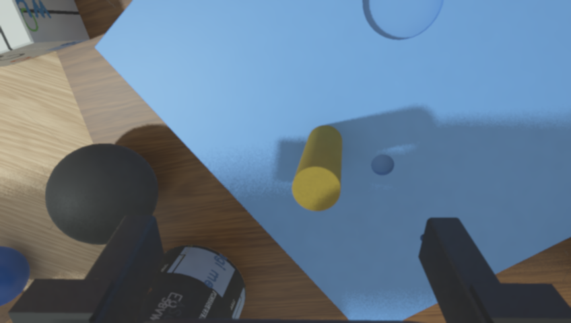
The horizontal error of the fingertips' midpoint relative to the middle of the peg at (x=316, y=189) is 0.9 inches.
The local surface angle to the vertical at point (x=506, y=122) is 90 deg.
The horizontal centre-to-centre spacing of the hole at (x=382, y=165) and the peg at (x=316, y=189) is 1.2 inches.
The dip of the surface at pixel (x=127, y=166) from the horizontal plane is 79 deg.
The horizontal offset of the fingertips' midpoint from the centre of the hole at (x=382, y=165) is 1.5 inches.
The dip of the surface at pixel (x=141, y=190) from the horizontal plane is 77 deg.
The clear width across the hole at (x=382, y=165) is 0.4 inches.
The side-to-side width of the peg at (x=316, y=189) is 0.7 inches.
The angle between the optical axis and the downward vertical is 22 deg.
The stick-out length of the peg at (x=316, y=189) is 2.2 inches.
